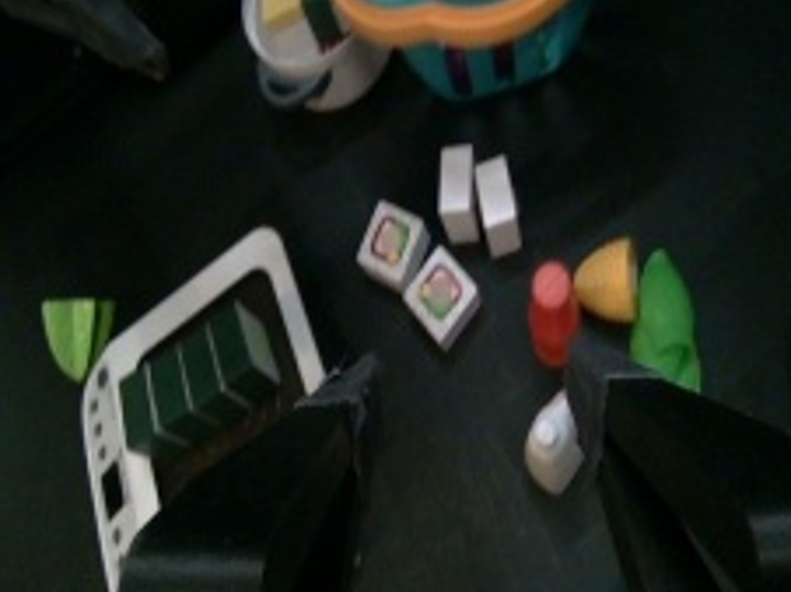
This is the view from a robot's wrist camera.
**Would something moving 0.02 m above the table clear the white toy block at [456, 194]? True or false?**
False.

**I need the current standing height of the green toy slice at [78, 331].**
I'd say 0.020 m.

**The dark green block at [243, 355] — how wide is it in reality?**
It measures about 0.032 m.

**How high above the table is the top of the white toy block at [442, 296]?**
It reaches 0.020 m.

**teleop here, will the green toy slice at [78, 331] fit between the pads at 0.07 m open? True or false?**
True.

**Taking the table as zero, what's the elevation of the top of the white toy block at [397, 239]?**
Its top is 0.020 m up.

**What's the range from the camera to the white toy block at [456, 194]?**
It's 0.372 m away.

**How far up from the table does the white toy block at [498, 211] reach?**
It's 0.037 m tall.

